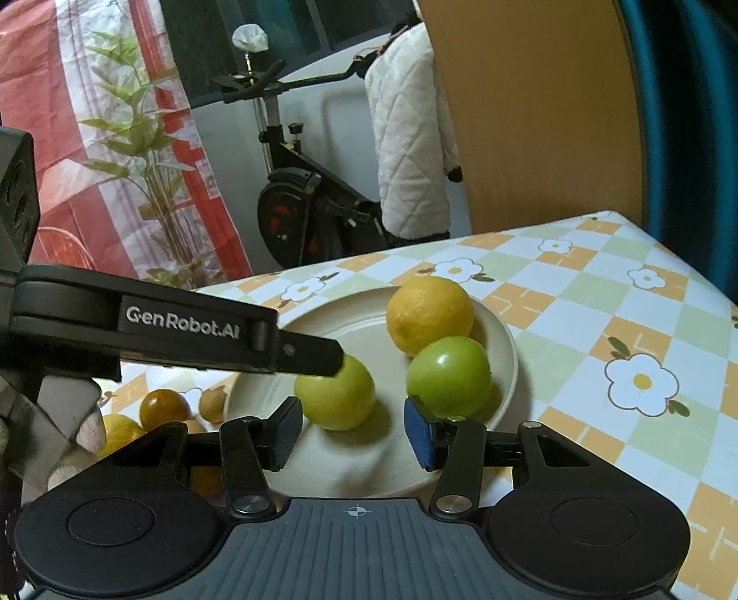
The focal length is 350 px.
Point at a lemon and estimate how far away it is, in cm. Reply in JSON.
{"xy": [428, 314], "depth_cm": 20.2}
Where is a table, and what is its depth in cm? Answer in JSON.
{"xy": [599, 323], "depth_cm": 21.4}
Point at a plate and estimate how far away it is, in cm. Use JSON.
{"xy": [360, 470], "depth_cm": 17.8}
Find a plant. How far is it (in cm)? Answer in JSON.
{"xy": [138, 153], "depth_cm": 80.6}
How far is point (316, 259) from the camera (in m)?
1.339
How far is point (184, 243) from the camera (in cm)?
100.2
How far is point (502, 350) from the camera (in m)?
0.199
